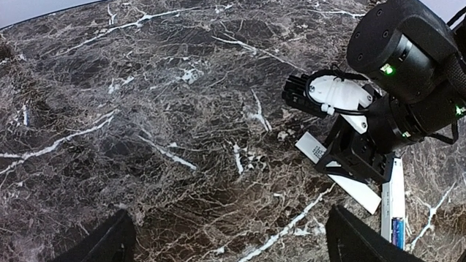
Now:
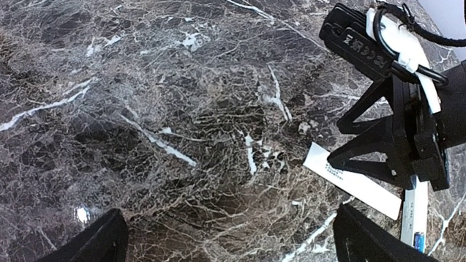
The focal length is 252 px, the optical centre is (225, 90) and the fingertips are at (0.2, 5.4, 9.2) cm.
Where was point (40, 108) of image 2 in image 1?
[76, 134]
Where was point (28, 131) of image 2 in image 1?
[67, 151]
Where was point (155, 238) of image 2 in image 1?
[167, 224]
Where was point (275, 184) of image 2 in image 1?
[259, 181]
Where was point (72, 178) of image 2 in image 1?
[104, 183]
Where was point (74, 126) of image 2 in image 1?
[103, 146]
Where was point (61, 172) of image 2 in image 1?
[95, 179]
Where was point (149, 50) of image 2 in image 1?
[157, 86]
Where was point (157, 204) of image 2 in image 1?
[168, 198]
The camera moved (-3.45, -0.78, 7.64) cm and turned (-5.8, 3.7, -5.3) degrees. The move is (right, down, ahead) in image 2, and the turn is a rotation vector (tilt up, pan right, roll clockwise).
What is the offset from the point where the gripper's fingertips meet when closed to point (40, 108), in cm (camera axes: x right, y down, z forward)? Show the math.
Same point in image 1: (76, 134)
Lens distortion: too large to triangulate
Depth by eye ≈ 20.5 cm
Right of the camera ≈ -18.6 cm
Down from the camera ≈ 1.8 cm
Offset = (right, down, depth) − fingertips = (-18.6, 1.8, 20.5) − (0.2, 5.4, 9.2) = (-18.8, -3.6, 11.3) cm
Is that point where the fingertips would close? no
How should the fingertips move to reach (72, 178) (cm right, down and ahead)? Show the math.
Same point in image 1: (104, 183)
Lens distortion: large, but it has little effect on this depth
Corrected for the turn = (104, 183) rotated by (5.8, -3.7, 5.3) degrees = (80, 145)
Disparity in y = 145 − 178 = -33 px
Pixels from centre = 145 − 90 = 55 px
Depth = (focal length × move down − pixels from centre × move ahead) ÷ disparity = (252 × (-0.78) − 55 × 7.64) ÷ (-33) = (-196.56 − 420.2) ÷ (-33) = -616.76 ÷ (-33) = 18.7 cm
Right of the camera ≈ -13.7 cm
Down from the camera ≈ 7.8 cm
Offset = (right, down, depth) − fingertips = (-13.7, 7.8, 18.7) − (0.2, 5.4, 9.2) = (-13.9, 2.4, 9.5) cm
Is that point where the fingertips would close? no
